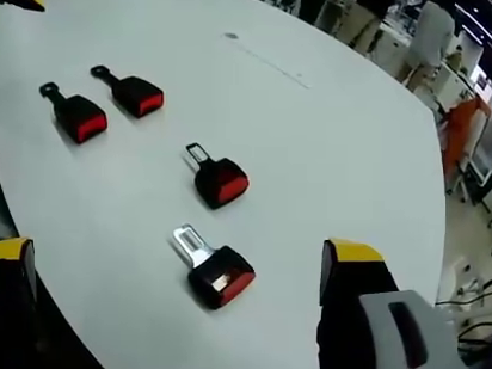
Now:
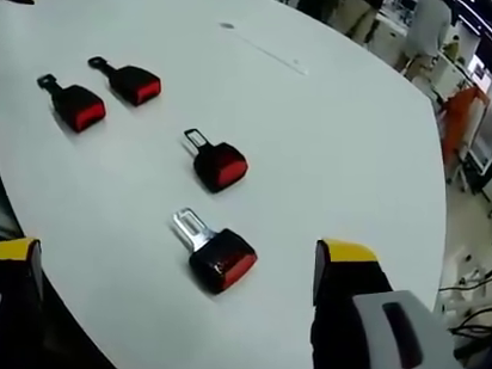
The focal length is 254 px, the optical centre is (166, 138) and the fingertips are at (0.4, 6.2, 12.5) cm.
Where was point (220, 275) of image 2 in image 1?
[218, 292]
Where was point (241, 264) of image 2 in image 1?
[239, 281]
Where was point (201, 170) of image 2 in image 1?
[201, 186]
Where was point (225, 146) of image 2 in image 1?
[226, 162]
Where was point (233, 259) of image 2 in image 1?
[231, 277]
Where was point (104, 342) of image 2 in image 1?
[100, 351]
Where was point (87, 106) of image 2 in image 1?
[89, 118]
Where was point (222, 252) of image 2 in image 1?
[221, 269]
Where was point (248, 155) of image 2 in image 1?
[249, 171]
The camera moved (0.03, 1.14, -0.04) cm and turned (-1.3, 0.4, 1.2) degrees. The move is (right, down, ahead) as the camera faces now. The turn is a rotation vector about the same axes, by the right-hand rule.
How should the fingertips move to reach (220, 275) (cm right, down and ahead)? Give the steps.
In image 1: (218, 292)
Lens distortion: too large to triangulate
Depth by eye ≈ 20.0 cm
Right of the camera ≈ 4.9 cm
Down from the camera ≈ 12.3 cm
From the fingertips = (right, down, depth) - fingertips = (4.9, 12.3, 20.0) - (0.4, 6.2, 12.5) = (4.5, 6.1, 7.5) cm
If I closed now, would that point be between the fingertips? no
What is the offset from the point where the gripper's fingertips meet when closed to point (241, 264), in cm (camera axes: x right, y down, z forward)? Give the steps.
In image 1: (239, 281)
Lens distortion: too large to triangulate
Depth by eye ≈ 20.9 cm
Right of the camera ≈ 7.1 cm
Down from the camera ≈ 11.9 cm
From the fingertips = (right, down, depth) - fingertips = (7.1, 11.9, 20.9) - (0.4, 6.2, 12.5) = (6.7, 5.7, 8.4) cm
If I closed now, would that point be between the fingertips? no
